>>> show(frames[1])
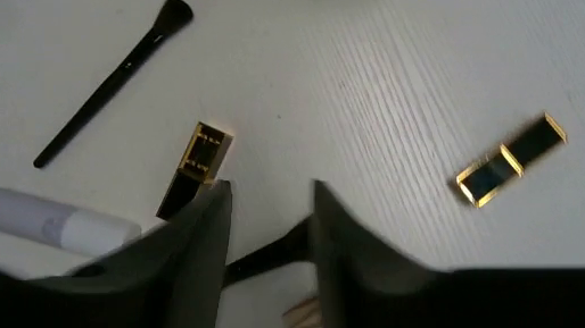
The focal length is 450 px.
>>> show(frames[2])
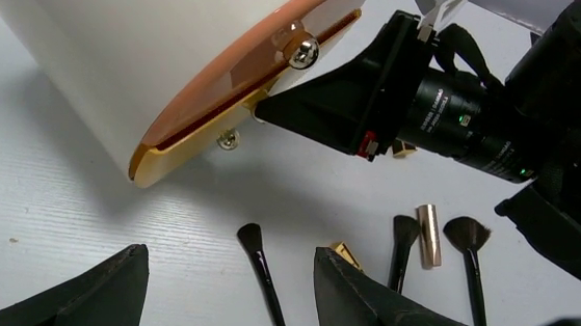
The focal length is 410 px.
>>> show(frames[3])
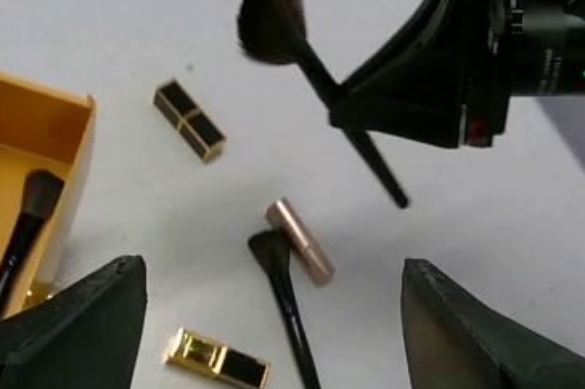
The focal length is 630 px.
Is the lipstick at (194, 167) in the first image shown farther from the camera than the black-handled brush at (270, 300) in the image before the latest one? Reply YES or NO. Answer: NO
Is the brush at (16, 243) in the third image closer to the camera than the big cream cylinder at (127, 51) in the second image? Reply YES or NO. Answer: NO
